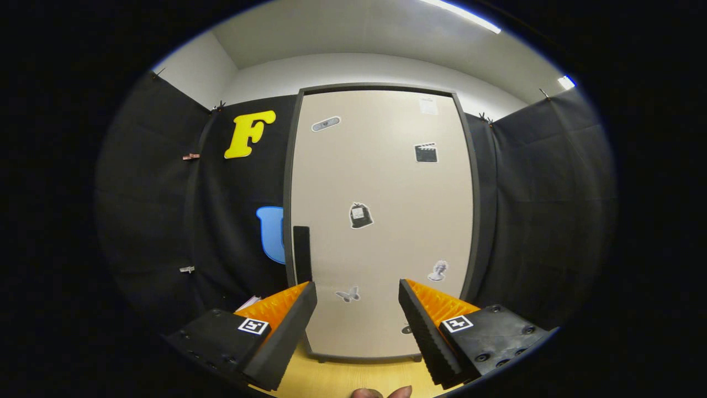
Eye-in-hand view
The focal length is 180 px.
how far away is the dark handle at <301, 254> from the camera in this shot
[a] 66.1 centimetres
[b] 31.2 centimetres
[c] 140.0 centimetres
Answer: b
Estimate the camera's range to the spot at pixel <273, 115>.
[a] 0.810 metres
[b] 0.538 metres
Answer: a
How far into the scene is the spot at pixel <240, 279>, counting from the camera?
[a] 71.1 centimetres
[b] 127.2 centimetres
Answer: a
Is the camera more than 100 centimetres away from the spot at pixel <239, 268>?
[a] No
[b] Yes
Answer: a
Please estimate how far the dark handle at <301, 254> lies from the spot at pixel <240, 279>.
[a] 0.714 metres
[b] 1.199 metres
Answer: a
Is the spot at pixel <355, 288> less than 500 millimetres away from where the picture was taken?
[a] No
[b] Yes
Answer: b
